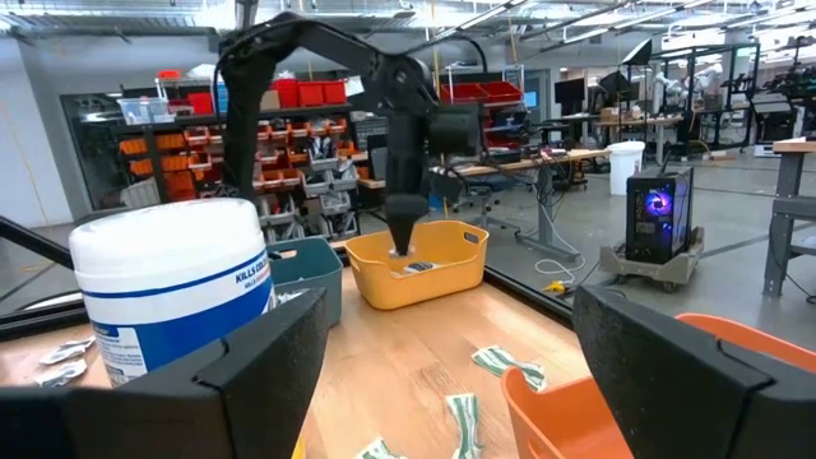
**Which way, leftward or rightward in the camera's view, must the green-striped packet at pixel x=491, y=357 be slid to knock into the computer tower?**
rightward

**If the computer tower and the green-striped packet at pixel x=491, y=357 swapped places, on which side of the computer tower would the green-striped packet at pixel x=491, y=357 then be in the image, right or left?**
right

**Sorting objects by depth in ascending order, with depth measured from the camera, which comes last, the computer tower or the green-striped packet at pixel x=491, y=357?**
the computer tower

